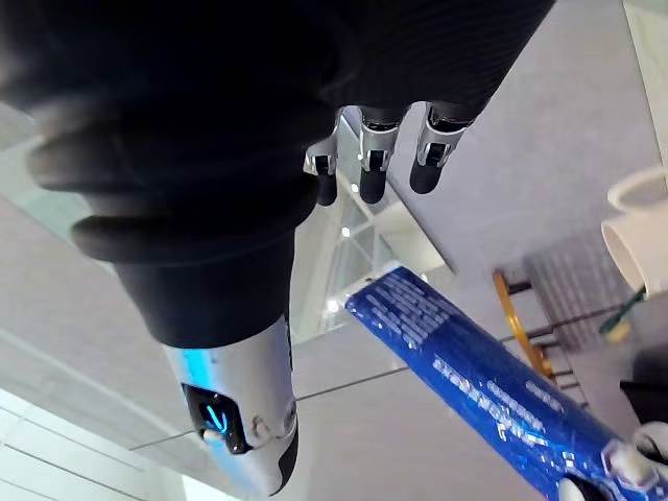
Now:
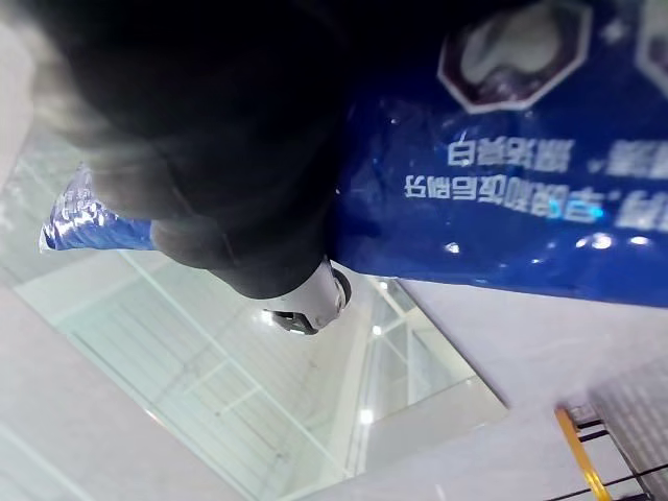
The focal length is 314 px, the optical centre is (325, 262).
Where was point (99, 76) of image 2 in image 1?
on the gripper
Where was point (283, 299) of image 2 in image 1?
moved
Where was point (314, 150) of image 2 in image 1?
out of view
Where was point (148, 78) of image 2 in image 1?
on the gripper
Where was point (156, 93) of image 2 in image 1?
on the gripper
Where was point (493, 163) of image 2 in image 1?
out of view
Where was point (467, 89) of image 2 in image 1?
out of view
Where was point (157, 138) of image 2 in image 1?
on the gripper
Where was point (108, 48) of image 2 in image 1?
on the gripper
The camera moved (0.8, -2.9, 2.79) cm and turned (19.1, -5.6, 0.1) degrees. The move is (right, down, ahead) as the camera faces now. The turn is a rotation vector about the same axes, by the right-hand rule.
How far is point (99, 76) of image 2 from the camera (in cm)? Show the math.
Same point in image 1: it moves with the camera, so can't triangulate
Depth by eye ≈ 3.8 cm
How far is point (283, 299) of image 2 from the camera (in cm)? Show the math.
Same point in image 1: it moved, so can't triangulate
Depth by eye ≈ 8.0 cm
